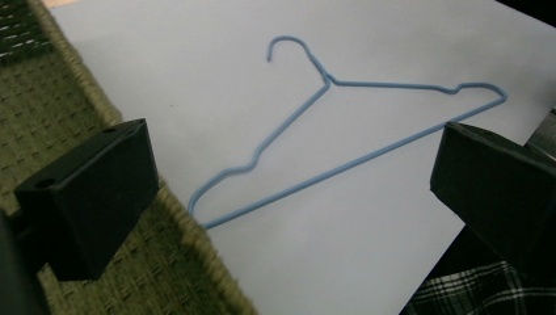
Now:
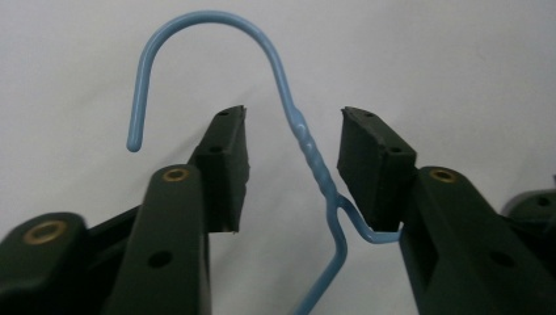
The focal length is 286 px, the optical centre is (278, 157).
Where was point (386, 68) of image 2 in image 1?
[366, 36]
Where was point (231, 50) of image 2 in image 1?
[293, 27]
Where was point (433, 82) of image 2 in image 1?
[391, 42]
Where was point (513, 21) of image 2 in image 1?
[439, 22]
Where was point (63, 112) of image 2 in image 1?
[228, 42]
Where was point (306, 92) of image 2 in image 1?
[327, 42]
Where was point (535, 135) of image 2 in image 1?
[449, 65]
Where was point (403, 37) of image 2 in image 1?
[376, 26]
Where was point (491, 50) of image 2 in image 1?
[425, 32]
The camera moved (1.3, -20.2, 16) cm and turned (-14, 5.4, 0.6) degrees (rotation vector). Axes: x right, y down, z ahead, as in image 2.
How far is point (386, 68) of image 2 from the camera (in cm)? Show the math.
In image 1: (366, 36)
Lens distortion: small
Corrected for the turn = (366, 36) rotated by (14, -5.4, -0.6) degrees = (346, -54)
Parallax in y = -54 - 68 = -122 px
Pixels from centre = -54 - 157 = -211 px
Depth = (focal length * move down - pixels from centre * move ahead) / parallax = (286 * (-20.2) - (-211) * 16) / (-122) = (-5777.2 - (-3376)) / (-122) = -2401.2 / (-122) = 19.7 cm
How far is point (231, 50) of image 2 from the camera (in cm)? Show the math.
In image 1: (293, 27)
Lens distortion: small
Corrected for the turn = (293, 27) rotated by (14, -5.4, -0.6) degrees = (264, -70)
Parallax in y = -70 - 50 = -120 px
Pixels from centre = -70 - 157 = -227 px
Depth = (focal length * move down - pixels from centre * move ahead) / parallax = (286 * (-20.2) - (-227) * 16) / (-120) = (-5777.2 - (-3632)) / (-120) = -2145.2 / (-120) = 17.9 cm
